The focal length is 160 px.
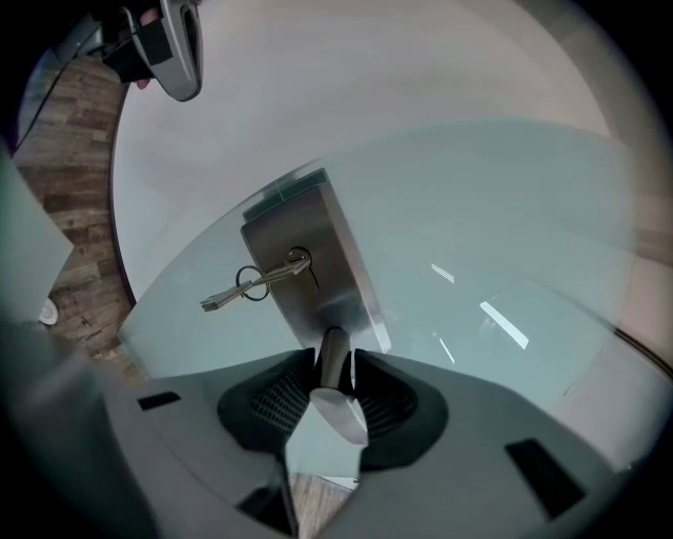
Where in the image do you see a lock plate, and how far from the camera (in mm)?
(306,254), 112 mm

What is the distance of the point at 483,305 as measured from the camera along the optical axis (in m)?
0.15

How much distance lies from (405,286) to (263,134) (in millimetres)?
208

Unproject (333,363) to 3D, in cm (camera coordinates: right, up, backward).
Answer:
(-0.1, -6.1, -9.7)

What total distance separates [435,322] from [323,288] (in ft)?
0.44

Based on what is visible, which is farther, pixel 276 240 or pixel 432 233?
pixel 432 233

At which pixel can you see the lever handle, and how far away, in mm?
[333,363], 97 mm

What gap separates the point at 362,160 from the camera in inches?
4.88

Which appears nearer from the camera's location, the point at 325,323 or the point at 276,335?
the point at 325,323

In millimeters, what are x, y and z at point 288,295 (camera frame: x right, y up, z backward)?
(-35, -18, -115)

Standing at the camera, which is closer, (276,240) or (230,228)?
(276,240)

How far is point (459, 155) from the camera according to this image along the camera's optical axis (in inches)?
4.53

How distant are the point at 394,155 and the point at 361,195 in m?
0.05

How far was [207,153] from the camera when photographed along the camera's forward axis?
0.12 meters

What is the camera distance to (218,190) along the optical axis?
13.5cm

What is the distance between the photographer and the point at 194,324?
180 mm

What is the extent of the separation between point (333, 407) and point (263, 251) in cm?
11.8

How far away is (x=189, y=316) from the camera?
17.7 centimetres

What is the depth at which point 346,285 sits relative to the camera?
11.5cm
